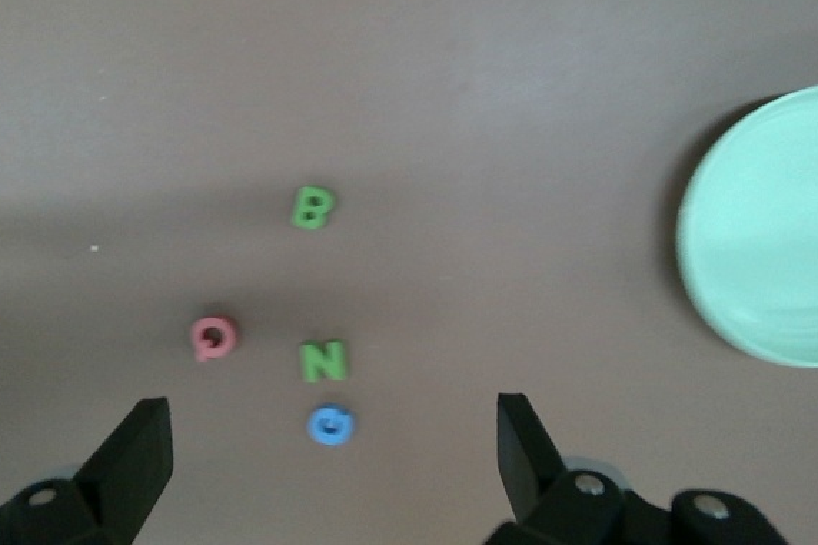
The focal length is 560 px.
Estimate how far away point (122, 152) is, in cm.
42.6
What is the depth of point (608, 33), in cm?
39.4
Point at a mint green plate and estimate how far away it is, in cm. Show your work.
Location: (750, 243)
Edges: (750, 113), (750, 354)
Apparent size = 354 − 113 = 241 px
Actual size ≈ 17.1 cm
Distance from the camera = focal length × actual size ÷ apparent size = 560 × 17.1 ÷ 241 = 39.7 cm
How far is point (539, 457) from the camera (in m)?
0.12
